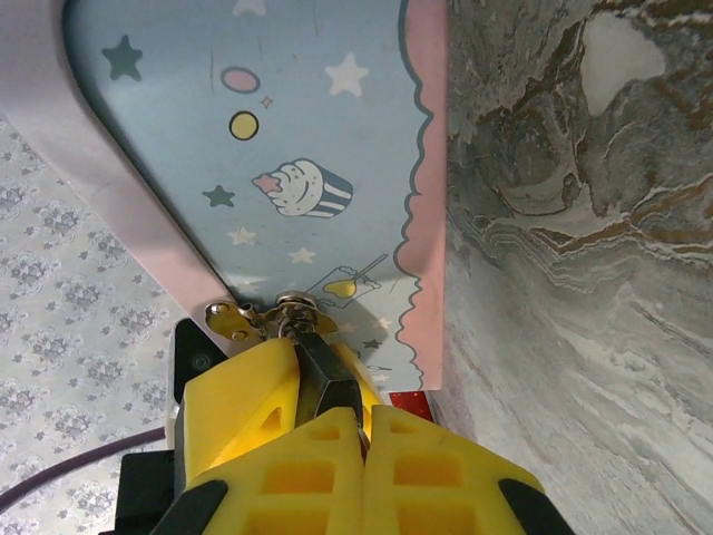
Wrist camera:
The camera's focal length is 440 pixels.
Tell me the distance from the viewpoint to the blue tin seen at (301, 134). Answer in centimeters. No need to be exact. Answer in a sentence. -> The blue tin seen at (301, 134) has a depth from the camera of 8 cm.
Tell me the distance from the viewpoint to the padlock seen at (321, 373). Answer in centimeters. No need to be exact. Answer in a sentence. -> The padlock seen at (321, 373) has a depth from the camera of 10 cm.
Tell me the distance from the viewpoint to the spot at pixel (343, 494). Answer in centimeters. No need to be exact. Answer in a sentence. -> The spot at pixel (343, 494) has a depth from the camera of 6 cm.
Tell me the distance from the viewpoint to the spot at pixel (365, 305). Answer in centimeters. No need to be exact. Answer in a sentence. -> The spot at pixel (365, 305) has a depth from the camera of 13 cm.
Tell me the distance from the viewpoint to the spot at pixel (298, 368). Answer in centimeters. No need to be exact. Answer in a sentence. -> The spot at pixel (298, 368) has a depth from the camera of 11 cm.
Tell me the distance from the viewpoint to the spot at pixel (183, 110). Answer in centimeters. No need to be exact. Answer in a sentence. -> The spot at pixel (183, 110) has a depth from the camera of 8 cm.
